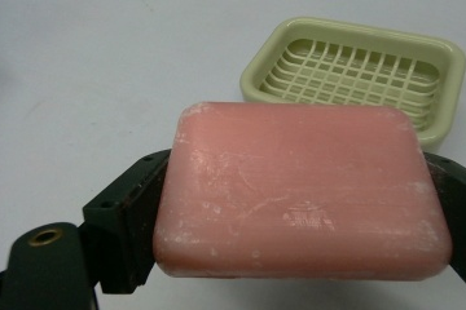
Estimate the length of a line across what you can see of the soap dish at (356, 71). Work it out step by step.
Actual size ~ 11.9 cm
Opposite edges: (262, 47), (455, 101)
Size in pixels = sqrt((455 - 262)**2 + (101 - 47)**2) = 200 px
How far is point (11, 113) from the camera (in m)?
0.24
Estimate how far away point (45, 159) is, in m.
0.21
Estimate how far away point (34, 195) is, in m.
0.19
